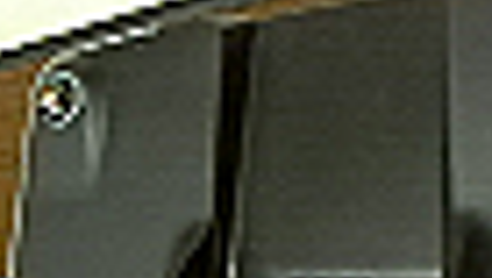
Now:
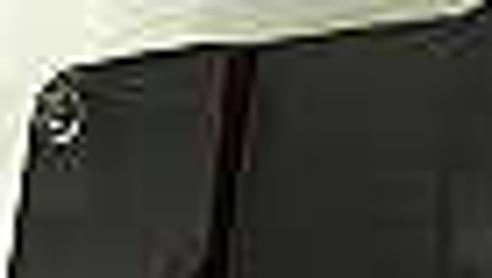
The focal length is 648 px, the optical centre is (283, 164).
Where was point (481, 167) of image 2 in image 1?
[479, 121]
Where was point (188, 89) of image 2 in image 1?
[187, 66]
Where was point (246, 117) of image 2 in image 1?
[244, 91]
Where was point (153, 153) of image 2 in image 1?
[153, 130]
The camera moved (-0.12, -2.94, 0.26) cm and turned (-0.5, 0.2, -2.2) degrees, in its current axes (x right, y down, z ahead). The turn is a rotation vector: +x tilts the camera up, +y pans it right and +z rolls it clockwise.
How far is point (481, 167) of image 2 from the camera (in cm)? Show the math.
Match in image 1: (479, 121)
Lens distortion: small
Corrected for the turn = (479, 121) rotated by (0.5, -0.2, 2.2) degrees = (478, 123)
Disparity in y = 123 - 167 = -44 px
Pixels from centre = 123 - 164 = -41 px
Depth = (focal length × move down - pixels from centre × move ahead) / disparity = (648 × (-2.94) - (-41) × 0.26) / (-44) = (-1905.12 - (-10.66)) / (-44) = -1894.46 / (-44) = 43.1 cm
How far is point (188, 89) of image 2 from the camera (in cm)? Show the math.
Match in image 1: (187, 66)
Lens distortion: small
Corrected for the turn = (187, 66) rotated by (0.5, -0.2, 2.2) degrees = (189, 56)
Disparity in y = 56 - 89 = -33 px
Pixels from centre = 56 - 164 = -108 px
Depth = (focal length × move down - pixels from centre × move ahead) / disparity = (648 × (-2.94) - (-108) × 0.26) / (-33) = (-1905.12 - (-28.08)) / (-33) = -1877.04 / (-33) = 56.9 cm
